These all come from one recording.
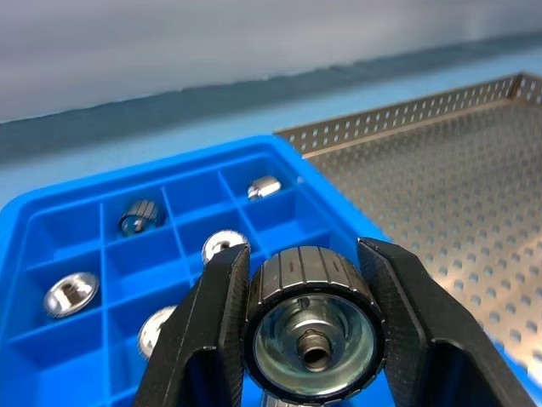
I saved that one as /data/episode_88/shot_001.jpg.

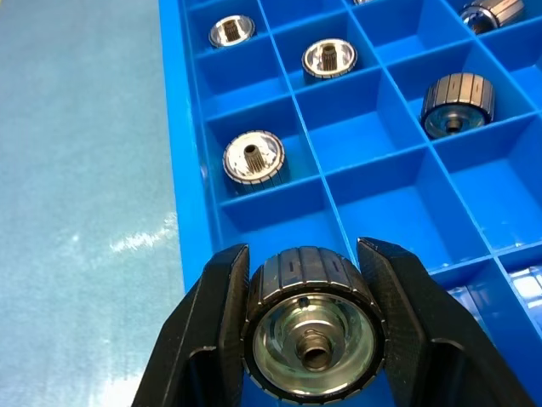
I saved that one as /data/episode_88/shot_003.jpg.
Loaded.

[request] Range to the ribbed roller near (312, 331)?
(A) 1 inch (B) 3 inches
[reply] B
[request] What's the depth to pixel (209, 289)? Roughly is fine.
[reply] 3 inches
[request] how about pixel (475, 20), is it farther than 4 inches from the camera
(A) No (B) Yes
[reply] B
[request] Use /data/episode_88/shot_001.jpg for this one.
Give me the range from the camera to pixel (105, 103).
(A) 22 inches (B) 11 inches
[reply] A
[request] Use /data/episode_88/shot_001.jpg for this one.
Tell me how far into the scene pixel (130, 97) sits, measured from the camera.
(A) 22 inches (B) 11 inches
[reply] A
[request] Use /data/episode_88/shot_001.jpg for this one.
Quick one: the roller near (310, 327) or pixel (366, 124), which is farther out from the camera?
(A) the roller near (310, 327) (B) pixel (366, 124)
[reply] B
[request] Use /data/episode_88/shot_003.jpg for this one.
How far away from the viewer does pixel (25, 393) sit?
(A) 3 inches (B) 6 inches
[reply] B
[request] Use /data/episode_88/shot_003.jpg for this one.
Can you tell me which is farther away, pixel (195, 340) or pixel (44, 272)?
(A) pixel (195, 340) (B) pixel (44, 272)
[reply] B
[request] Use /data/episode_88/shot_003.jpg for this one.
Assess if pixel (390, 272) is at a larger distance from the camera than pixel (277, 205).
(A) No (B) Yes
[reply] A
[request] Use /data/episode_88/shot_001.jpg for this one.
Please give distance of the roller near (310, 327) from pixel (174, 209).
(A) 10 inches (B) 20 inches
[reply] A
